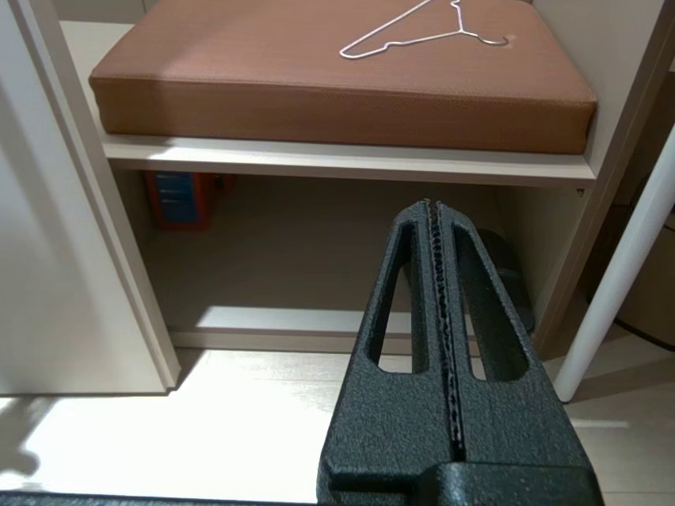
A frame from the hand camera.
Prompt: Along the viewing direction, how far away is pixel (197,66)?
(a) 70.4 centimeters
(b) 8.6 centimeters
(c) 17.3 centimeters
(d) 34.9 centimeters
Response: a

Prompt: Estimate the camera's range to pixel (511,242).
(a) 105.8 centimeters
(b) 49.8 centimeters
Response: a

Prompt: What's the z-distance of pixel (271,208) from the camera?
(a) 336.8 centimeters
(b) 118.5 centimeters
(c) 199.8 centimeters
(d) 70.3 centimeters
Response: b

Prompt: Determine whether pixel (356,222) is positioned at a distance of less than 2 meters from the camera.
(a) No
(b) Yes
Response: b

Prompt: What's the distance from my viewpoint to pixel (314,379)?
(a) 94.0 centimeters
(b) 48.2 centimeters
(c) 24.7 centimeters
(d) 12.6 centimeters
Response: a

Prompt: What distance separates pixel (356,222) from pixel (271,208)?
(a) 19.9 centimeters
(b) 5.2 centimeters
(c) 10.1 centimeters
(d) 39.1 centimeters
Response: a

